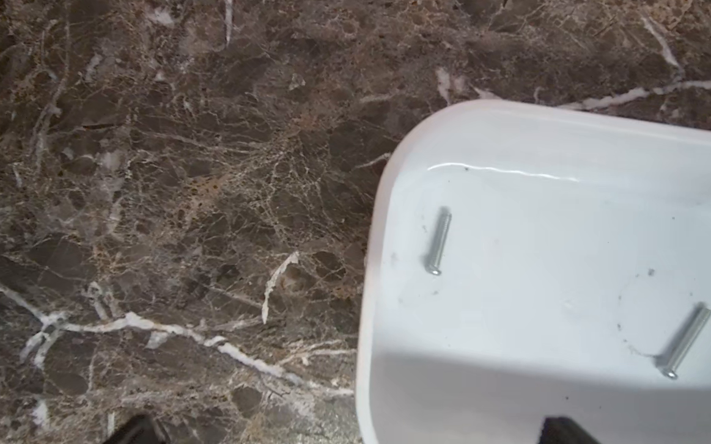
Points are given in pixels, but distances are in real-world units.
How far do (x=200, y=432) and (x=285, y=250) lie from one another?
10.6cm

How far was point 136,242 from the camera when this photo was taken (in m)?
0.229

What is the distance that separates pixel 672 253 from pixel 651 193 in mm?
35

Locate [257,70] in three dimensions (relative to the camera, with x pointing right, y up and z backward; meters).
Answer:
(-0.056, 0.081, -0.230)

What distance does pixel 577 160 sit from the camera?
22.0cm

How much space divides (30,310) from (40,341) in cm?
1.7

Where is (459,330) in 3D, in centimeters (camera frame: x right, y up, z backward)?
(5.8, -5.7, -23.6)

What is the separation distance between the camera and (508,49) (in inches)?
9.27

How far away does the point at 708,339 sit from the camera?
24.2cm

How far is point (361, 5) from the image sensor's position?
0.231m

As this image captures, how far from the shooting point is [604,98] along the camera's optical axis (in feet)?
0.783

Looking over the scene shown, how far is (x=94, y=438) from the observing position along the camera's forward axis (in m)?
0.231

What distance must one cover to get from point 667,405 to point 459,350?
0.124m

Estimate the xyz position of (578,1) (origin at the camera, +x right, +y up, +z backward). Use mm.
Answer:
(129, 120, -236)

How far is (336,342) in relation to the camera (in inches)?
9.26

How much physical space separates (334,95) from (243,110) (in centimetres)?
5.2

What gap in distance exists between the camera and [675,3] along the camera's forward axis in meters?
0.239

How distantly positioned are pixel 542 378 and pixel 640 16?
0.205 meters
